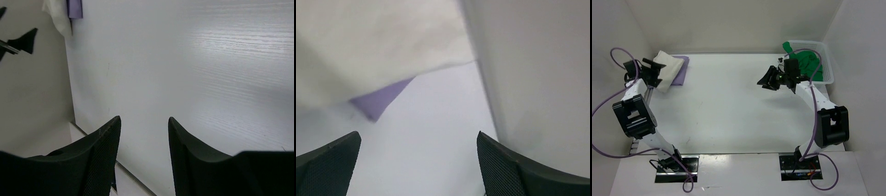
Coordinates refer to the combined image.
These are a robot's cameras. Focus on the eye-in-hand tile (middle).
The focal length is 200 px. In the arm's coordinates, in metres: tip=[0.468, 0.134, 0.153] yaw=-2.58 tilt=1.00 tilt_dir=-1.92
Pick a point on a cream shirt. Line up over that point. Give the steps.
Cream shirt: at (353, 38)
Going straight down, the gripper lands at: (330, 101)
Error right in the picture ~ 0.017 m
Error up in the picture ~ 0.067 m
Picture right, in the arm's axes = (cos(yaw), sin(yaw)) = (cos(-2.58), sin(-2.58)) = (-0.846, -0.533)
Picture up, in the arm's axes = (-sin(yaw), cos(yaw)) = (0.533, -0.846)
Move = error right * picture right + error up * picture up = 0.017 * (-0.846, -0.533) + 0.067 * (0.533, -0.846) = (0.021, -0.066) m
Target = tip + move = (0.468, 0.134) + (0.021, -0.066) = (0.489, 0.068) m
Distance to move = sqrt(0.021**2 + (-0.066)**2) = 0.069 m
Lined up already (within 0.02 m)? 0.069 >= 0.02, so no
